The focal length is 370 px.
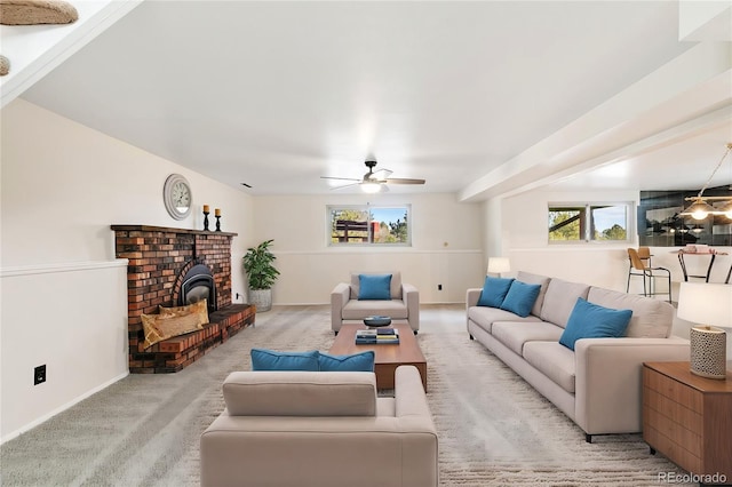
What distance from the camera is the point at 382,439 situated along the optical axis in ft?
4.88

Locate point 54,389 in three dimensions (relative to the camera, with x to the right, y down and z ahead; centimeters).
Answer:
(-239, 112, 284)

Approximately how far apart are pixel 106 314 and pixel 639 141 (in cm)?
494

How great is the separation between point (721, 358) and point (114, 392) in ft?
14.2

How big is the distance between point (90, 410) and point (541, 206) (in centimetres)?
751

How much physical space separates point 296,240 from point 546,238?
5.05 m

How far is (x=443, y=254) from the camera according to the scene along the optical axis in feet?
25.1

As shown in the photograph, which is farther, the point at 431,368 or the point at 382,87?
the point at 431,368

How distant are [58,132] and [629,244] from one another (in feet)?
30.0

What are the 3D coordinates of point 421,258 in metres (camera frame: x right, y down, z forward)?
(1.15, 0.32, 7.66)

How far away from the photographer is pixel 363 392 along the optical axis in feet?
5.12

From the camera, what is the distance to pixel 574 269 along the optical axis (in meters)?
7.34

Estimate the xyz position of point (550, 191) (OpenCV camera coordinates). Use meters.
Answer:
(3.68, -1.04, 7.36)

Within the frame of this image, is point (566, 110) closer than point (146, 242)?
Yes

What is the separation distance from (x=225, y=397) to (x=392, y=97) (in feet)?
6.98

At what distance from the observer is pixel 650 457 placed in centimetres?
218

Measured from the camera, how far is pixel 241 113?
2.93 m

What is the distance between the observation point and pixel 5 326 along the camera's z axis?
246 centimetres

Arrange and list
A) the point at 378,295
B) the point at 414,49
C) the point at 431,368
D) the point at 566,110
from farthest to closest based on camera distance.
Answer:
the point at 378,295 > the point at 431,368 > the point at 566,110 > the point at 414,49

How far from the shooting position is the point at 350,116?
9.73ft

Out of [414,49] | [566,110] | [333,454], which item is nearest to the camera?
[333,454]

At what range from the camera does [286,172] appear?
17.1ft

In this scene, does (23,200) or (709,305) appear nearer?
(709,305)
